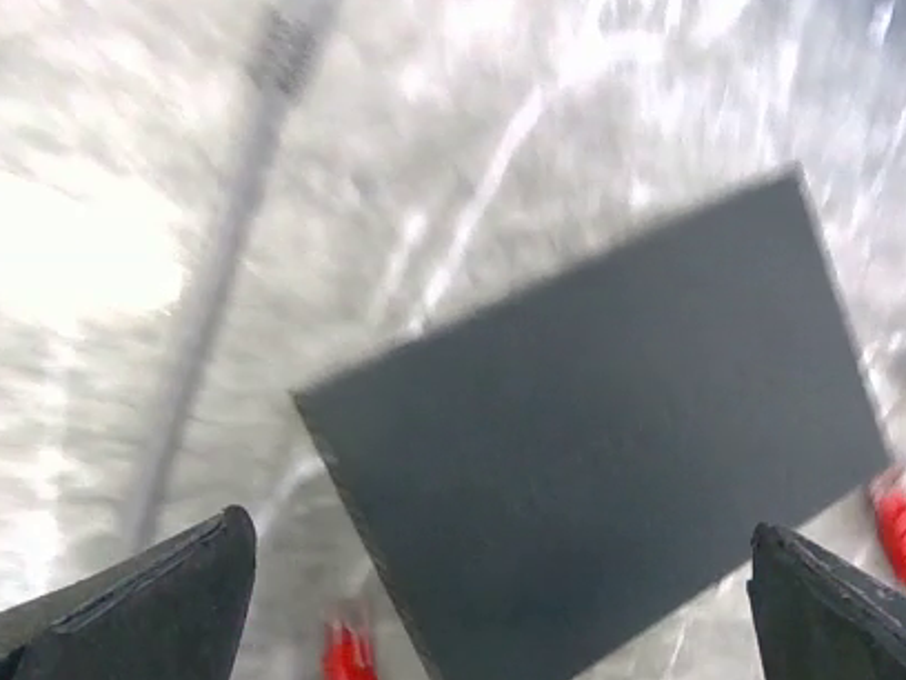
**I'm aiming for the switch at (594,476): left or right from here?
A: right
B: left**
A

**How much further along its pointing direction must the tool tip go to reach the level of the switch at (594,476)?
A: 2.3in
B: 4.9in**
A

